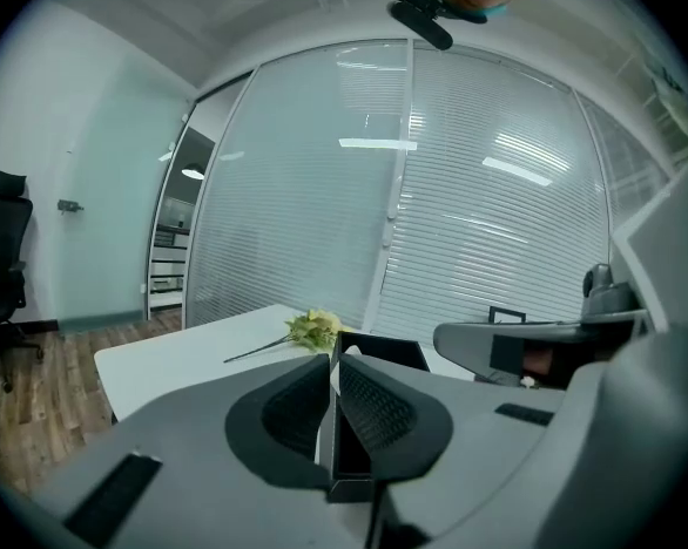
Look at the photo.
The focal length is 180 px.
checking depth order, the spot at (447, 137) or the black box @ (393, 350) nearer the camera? Looks like the black box @ (393, 350).
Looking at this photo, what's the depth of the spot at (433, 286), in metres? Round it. Close to 0.58 metres.
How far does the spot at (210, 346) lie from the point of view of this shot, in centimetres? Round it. The spot at (210, 346) sits about 33 centimetres away.
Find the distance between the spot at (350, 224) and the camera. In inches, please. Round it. It's about 25 inches away.
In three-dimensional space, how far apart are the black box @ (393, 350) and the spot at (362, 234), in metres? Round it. Just about 0.46 metres.
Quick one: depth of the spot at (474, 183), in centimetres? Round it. Around 52 centimetres.
